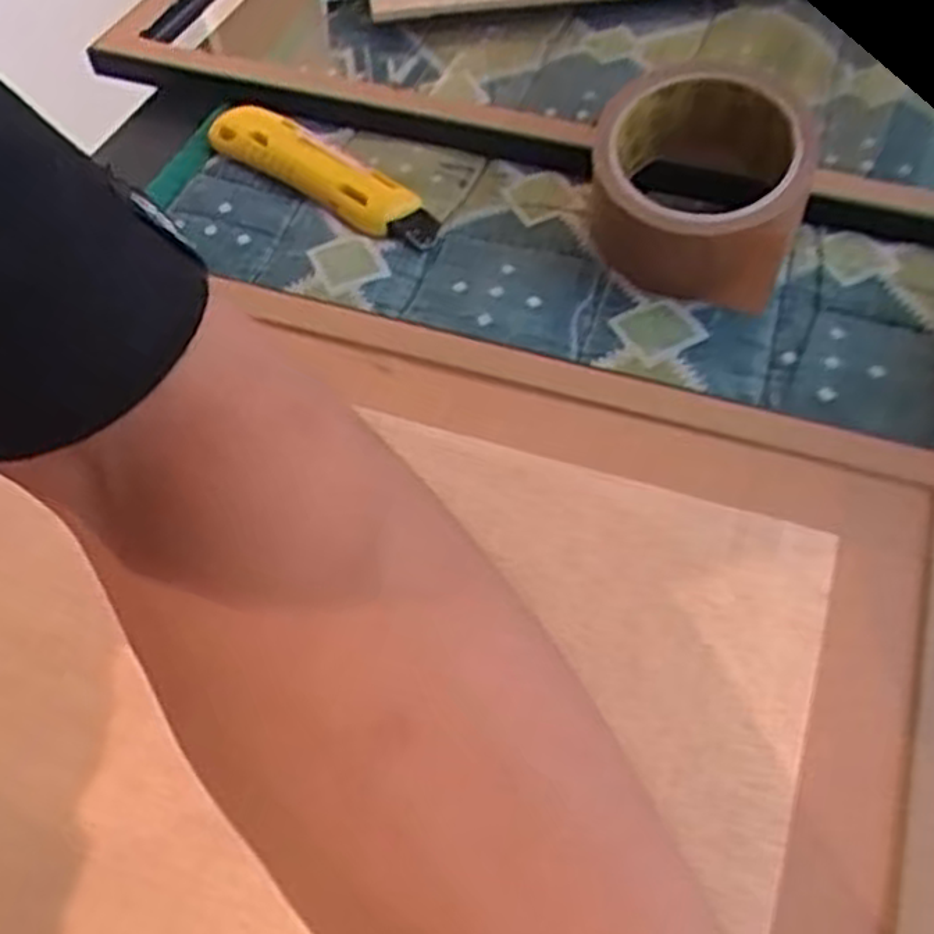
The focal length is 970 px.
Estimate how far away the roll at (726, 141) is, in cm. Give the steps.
Opposite edges: (702, 63), (702, 302)
Actual span across the view ≈ 10.6 cm
Apparent span = 302 - 63 = 239 px
Distance = focal length · actual span / apparent span = 970 · 10.6 / 239 = 43.0 cm
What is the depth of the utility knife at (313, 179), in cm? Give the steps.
Opposite edges: (217, 116), (437, 240)
Actual span across the view ≈ 12.8 cm
Apparent span = √((437 - 217)² + (240 - 116)²) = 253 px
Distance = focal length · actual span / apparent span = 970 · 12.8 / 253 = 49.1 cm
